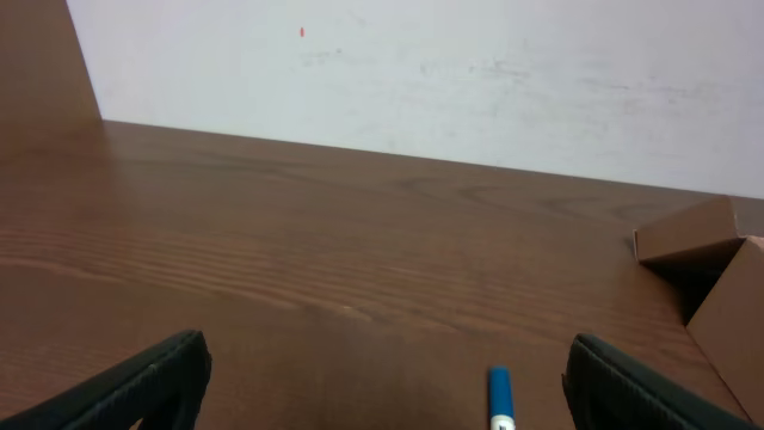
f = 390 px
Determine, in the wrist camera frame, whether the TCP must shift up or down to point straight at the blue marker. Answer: down
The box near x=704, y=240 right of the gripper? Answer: yes
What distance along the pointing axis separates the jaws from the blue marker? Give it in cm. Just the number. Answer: 11.8
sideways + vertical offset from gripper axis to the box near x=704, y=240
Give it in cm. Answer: right by 27.8, down by 9.4
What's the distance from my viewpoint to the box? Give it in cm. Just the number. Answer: 33.3
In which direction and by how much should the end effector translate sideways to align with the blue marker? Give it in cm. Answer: right by 8.0
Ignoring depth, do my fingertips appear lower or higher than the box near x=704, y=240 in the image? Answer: lower
